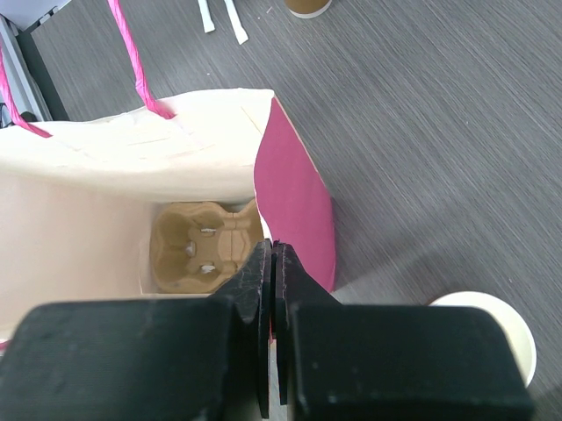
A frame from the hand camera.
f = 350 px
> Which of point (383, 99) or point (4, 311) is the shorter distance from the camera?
point (4, 311)
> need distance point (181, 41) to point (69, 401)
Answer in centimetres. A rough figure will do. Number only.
54
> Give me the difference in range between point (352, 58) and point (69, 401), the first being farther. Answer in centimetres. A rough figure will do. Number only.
39
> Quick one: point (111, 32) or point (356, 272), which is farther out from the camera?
point (111, 32)
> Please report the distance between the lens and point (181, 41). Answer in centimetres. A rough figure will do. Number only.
49
